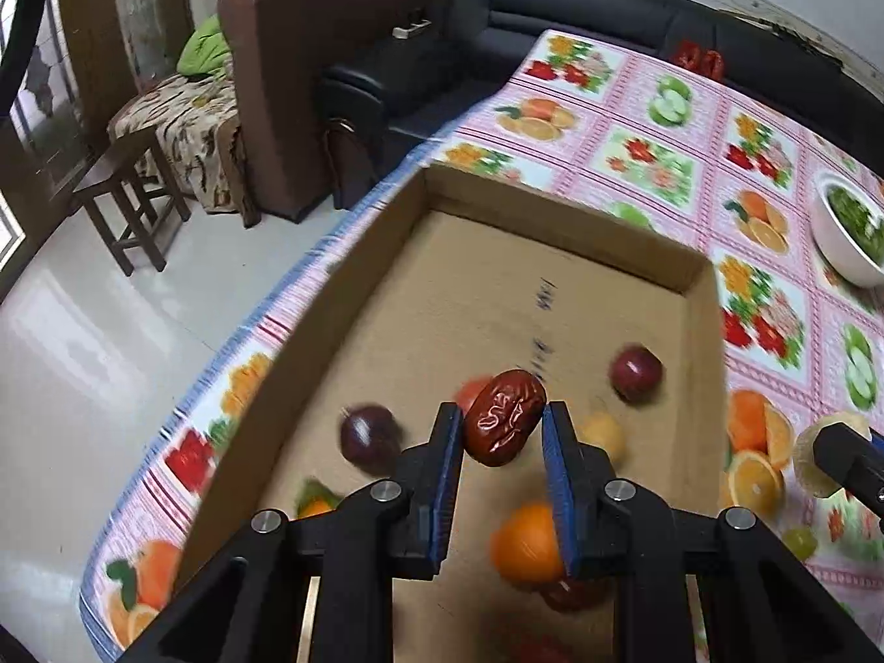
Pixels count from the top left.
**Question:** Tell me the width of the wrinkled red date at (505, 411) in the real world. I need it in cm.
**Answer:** 1.9 cm

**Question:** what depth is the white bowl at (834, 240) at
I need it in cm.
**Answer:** 28.1 cm

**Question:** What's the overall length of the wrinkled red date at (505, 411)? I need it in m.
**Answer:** 0.030 m

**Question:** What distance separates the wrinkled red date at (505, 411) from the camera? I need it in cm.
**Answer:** 11.4 cm

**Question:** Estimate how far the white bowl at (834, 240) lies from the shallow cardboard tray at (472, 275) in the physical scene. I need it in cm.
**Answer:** 34.0 cm

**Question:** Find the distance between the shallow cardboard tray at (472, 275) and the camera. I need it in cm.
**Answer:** 24.4 cm

